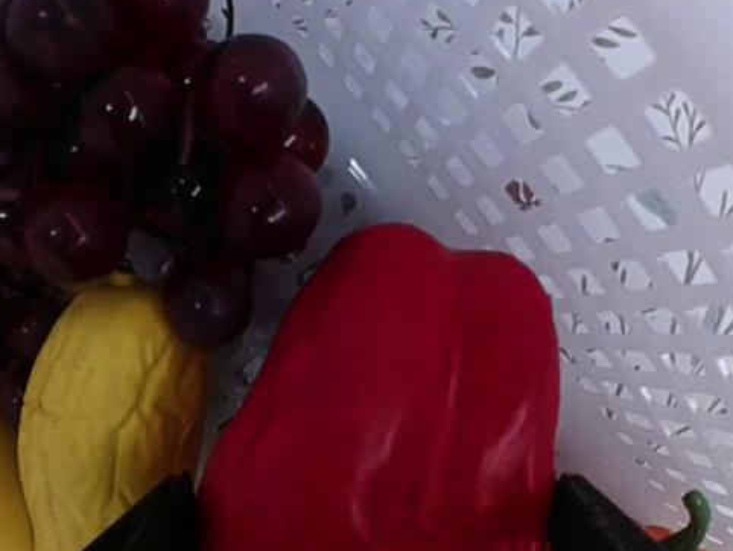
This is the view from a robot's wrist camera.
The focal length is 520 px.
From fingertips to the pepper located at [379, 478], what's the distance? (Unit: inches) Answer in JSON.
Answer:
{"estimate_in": 1.0}
